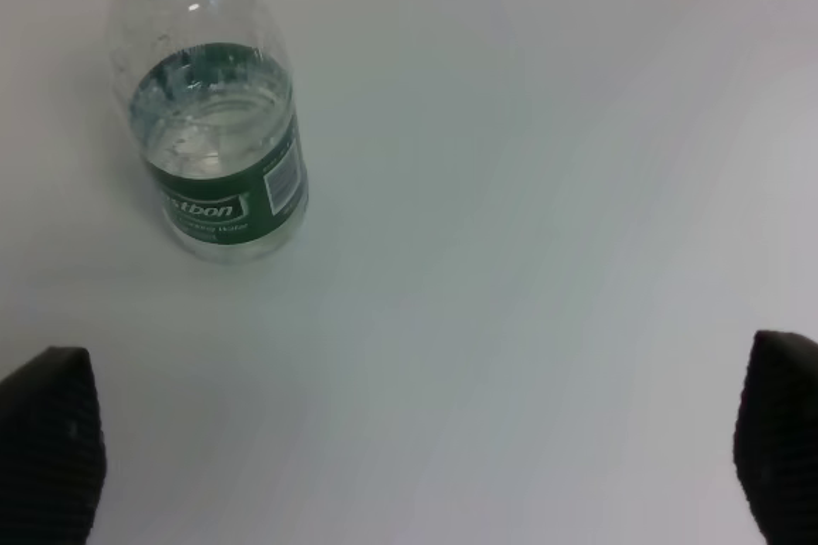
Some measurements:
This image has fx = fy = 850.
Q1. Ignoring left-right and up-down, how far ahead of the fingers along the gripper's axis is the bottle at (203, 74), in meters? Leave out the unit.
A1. 0.164

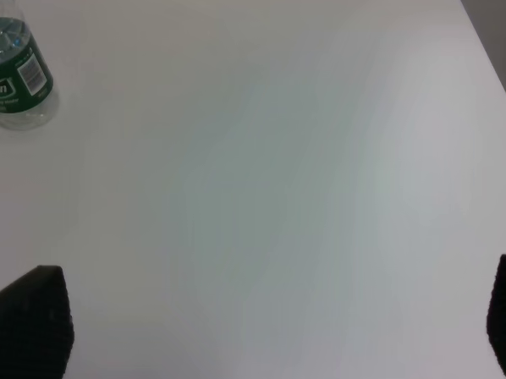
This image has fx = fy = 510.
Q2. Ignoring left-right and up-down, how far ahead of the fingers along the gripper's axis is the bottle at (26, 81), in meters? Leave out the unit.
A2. 0.292

